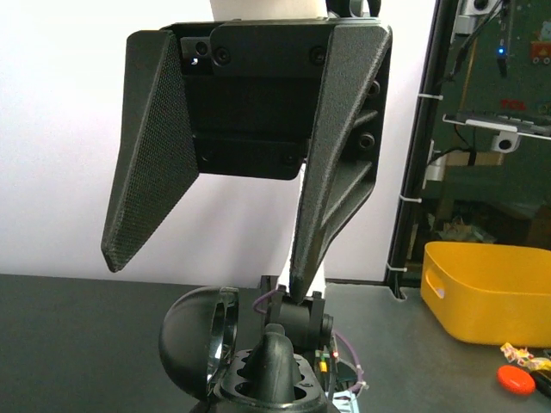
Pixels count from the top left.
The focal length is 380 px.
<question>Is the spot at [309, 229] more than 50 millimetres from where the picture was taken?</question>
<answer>yes</answer>
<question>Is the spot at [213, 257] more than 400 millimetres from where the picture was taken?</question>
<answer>yes</answer>
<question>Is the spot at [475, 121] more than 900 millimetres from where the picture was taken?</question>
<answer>no</answer>
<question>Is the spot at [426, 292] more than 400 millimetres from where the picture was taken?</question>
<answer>yes</answer>
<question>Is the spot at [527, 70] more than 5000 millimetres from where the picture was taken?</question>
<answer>no</answer>
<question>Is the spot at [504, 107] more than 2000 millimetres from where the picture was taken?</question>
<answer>yes</answer>
